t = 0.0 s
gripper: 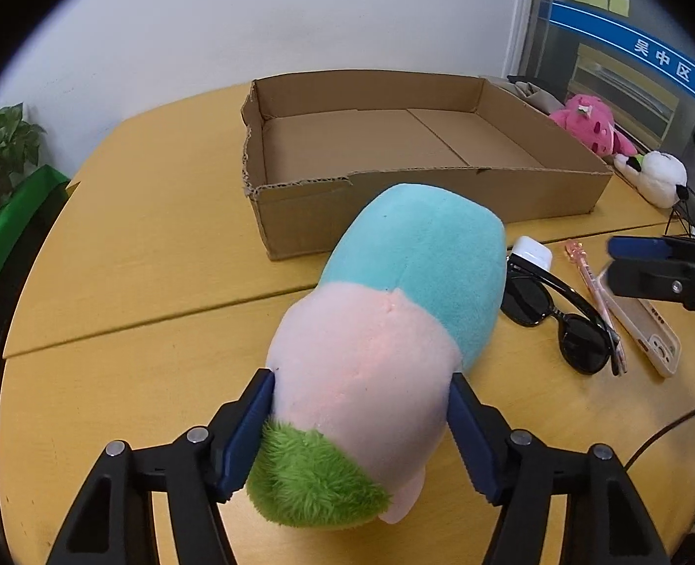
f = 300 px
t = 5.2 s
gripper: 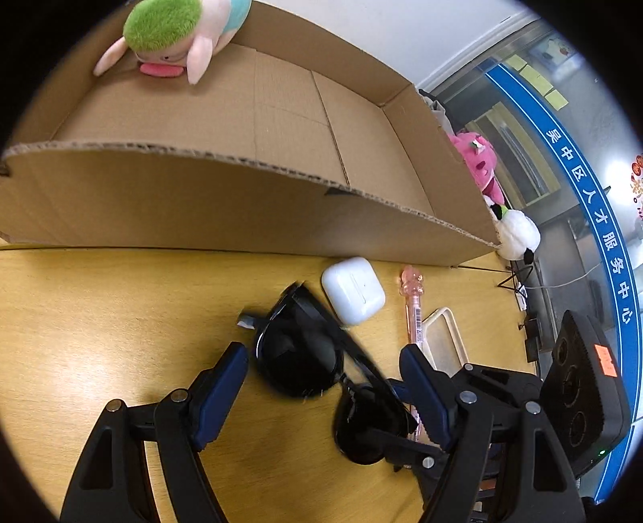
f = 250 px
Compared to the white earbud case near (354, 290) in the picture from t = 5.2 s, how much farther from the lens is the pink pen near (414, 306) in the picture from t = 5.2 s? 53 millimetres
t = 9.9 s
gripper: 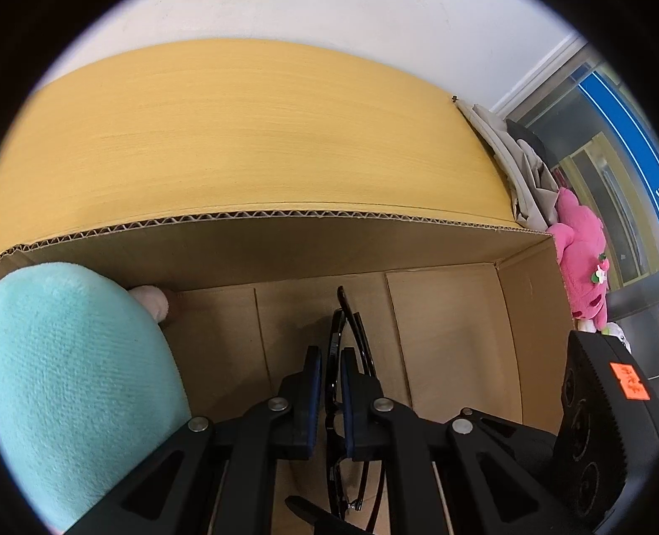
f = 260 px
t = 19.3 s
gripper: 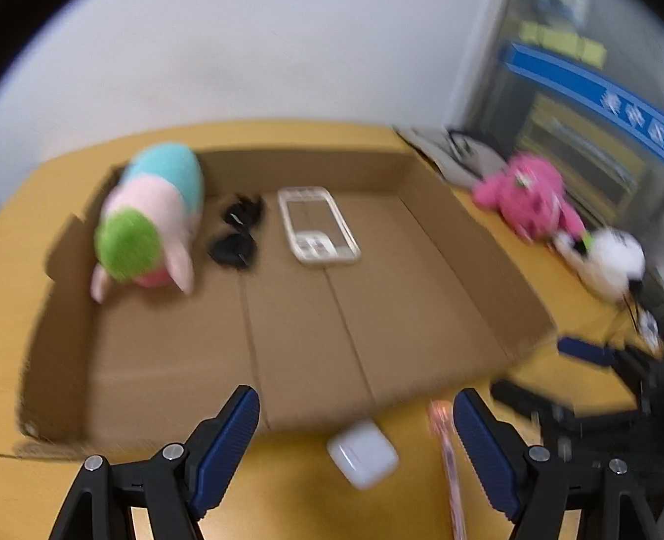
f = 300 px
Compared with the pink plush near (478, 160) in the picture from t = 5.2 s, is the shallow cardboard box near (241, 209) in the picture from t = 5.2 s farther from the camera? No
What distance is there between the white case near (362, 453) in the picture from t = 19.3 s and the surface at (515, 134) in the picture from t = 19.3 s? 1025 millimetres
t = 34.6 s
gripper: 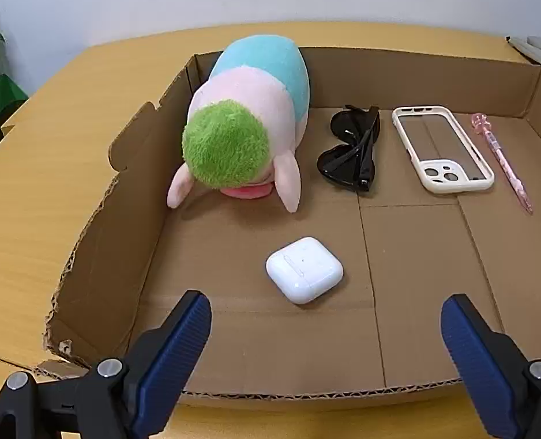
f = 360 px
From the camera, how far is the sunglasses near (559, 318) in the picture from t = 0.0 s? 215 millimetres
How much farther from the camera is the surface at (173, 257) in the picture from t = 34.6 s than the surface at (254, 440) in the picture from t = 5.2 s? 166 millimetres
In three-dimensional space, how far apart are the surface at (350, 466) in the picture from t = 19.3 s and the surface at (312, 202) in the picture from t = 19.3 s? 350 millimetres
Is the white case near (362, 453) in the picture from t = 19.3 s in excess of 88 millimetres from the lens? Yes
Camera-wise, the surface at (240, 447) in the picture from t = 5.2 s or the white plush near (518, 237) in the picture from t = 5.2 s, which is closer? The surface at (240, 447) in the picture from t = 5.2 s
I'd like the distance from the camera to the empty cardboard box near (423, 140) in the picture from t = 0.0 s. 394 millimetres
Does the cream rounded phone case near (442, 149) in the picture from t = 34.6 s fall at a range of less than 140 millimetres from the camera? No
